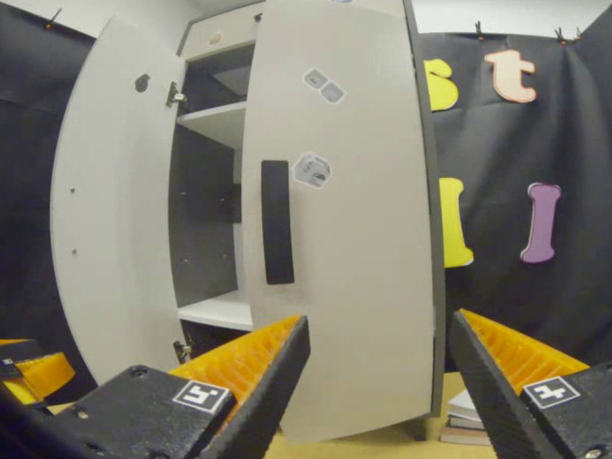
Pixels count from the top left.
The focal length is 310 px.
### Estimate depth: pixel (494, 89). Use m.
0.753 meters.

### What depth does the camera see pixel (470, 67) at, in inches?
31.3 inches.

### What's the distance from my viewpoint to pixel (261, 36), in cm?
32.6 centimeters.

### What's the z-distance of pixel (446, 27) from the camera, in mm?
851 millimeters.

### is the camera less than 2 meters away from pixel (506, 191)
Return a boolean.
True

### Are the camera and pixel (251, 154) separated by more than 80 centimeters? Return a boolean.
False

